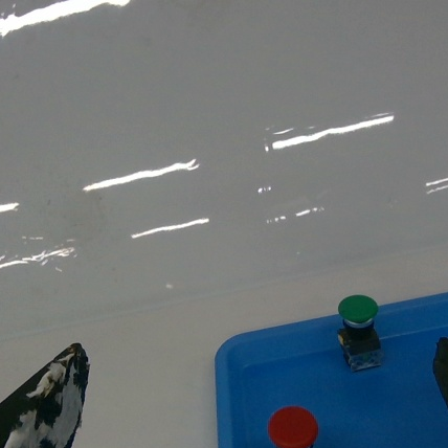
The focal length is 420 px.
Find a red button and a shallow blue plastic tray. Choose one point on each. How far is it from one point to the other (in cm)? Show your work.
Red button: pixel (293, 424), depth ≈ 31.6 cm
Shallow blue plastic tray: pixel (388, 445), depth ≈ 36.3 cm
Gap in the image plane ≈ 9.9 cm
Depth gap = 36.3 − 31.6 = 4.7 cm
Straight-line distance = √(gap in the image plane² + depth gap²) = √(9.9² + 4.7²) = 11.0 cm
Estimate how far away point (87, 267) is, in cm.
64.0
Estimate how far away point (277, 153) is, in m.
0.61
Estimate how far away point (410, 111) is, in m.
0.60
